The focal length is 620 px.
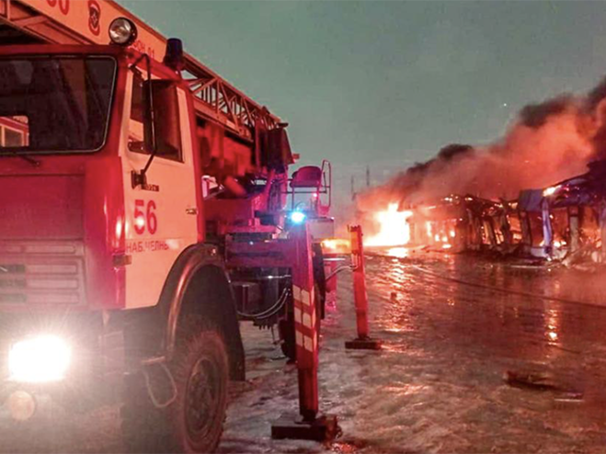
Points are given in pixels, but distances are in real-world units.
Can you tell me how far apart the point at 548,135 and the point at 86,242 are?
4514 cm

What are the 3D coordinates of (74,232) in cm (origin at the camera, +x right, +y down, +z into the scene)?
(-124, 3, 331)

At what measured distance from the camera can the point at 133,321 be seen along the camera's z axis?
3.61m

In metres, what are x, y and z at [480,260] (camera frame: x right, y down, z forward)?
(8.03, 1.52, 28.09)

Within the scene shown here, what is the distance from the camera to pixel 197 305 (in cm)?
431

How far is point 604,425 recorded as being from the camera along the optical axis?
5090 mm

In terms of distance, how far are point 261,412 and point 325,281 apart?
3.13 meters

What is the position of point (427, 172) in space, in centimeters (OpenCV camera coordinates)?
(1250, -551, 6239)

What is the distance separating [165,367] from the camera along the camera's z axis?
3691mm

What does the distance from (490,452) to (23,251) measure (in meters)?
3.47

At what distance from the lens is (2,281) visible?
340cm

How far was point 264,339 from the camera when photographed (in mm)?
9022

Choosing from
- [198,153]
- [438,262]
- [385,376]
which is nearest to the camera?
[198,153]

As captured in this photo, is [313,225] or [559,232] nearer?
[313,225]

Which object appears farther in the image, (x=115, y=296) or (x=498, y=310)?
(x=498, y=310)

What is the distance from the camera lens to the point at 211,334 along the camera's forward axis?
4.34 metres

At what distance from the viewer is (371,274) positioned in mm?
20660

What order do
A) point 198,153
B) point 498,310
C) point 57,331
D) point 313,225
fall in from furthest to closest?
point 498,310
point 313,225
point 198,153
point 57,331

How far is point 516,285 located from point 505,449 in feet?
43.5

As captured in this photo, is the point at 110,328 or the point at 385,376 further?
the point at 385,376

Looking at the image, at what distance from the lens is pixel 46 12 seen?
426cm

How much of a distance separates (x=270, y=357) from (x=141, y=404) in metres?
4.25

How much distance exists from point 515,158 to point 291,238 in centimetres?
4521
